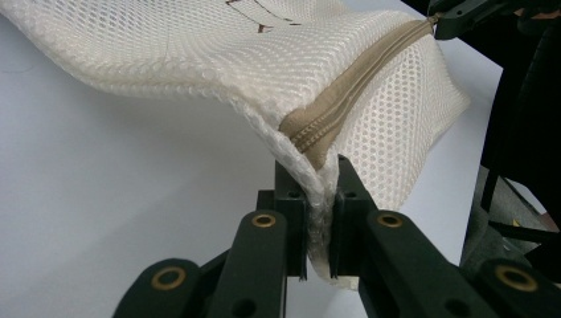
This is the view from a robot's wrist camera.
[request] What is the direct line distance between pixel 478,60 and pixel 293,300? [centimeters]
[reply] Approximately 43.4 cm.
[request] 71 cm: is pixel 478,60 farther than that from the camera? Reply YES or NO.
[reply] NO.
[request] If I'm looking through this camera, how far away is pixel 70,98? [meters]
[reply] Approximately 0.134 m.
